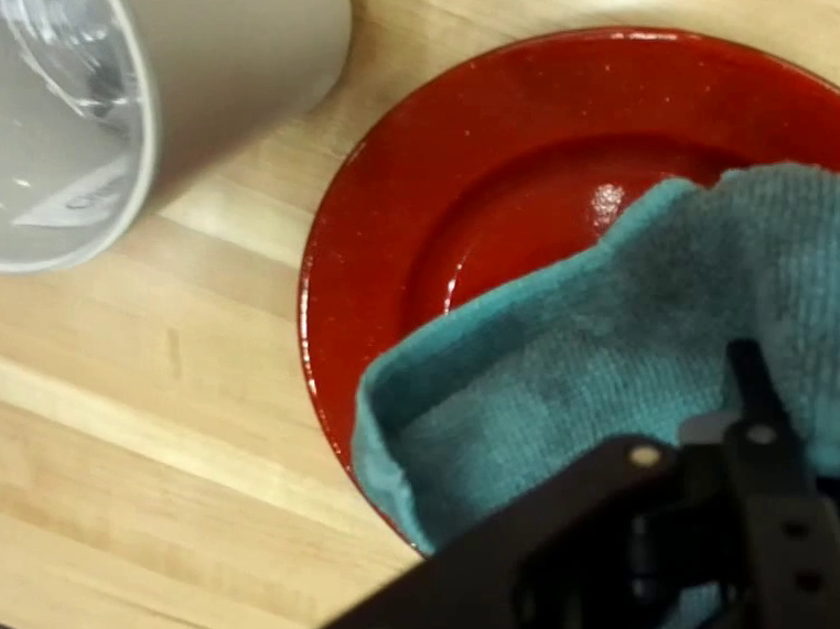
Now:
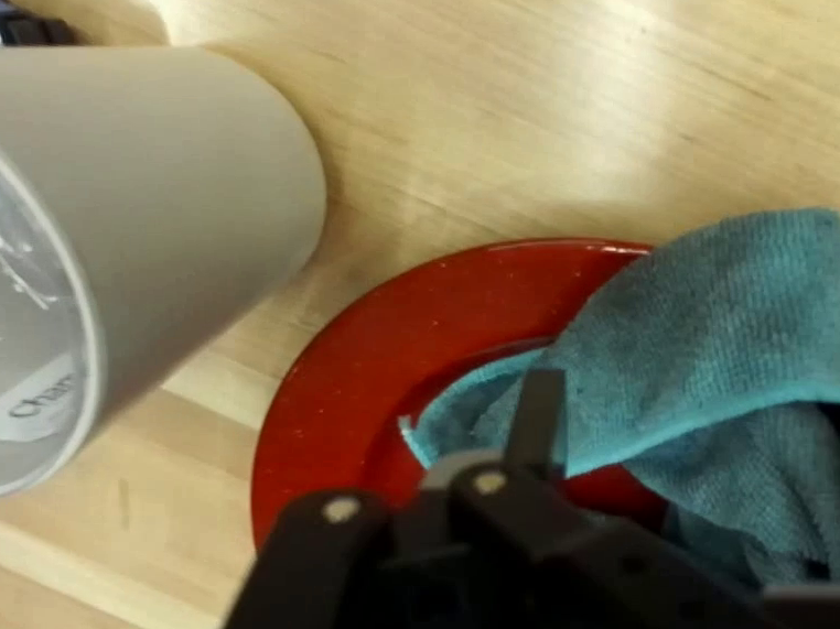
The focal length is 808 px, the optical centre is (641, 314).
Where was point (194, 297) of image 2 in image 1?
[236, 75]
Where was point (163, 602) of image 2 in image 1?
[220, 450]
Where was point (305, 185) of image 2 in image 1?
out of view
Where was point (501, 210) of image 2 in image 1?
[525, 16]
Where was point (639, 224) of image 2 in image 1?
[666, 20]
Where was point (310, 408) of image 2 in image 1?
[349, 230]
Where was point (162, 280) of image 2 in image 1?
[205, 45]
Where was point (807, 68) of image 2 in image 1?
out of view
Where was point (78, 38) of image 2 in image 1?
out of view
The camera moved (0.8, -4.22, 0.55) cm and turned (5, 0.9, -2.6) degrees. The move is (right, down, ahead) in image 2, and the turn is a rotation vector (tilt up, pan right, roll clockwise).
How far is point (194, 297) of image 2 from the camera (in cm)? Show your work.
In image 1: (236, 75)
Lens distortion: small
With the camera's turn undone = (236, 75) rotated by (-5, -0.9, 2.6) degrees = (239, 130)
Disparity in y = 130 - 297 = -167 px
Pixels from centre = 130 - 314 = -184 px
Depth = (focal length * move down - pixels from centre * move ahead) / disparity = (808 * (-4.22) - (-184) * 0.55) / (-167) = (-3409.76 - (-101.2)) / (-167) = -3308.56 / (-167) = 19.8 cm
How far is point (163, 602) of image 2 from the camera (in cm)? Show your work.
In image 1: (220, 450)
Lens distortion: small
With the camera's turn undone = (220, 450) rotated by (-5, -0.9, 2.6) degrees = (188, 505)
Disparity in y = 505 - 602 = -97 px
Pixels from centre = 505 - 314 = 191 px
Depth = (focal length * move down - pixels from centre * move ahead) / disparity = (808 * (-4.22) - 191 * 0.55) / (-97) = (-3409.76 - 105.05) / (-97) = -3514.81 / (-97) = 36.2 cm
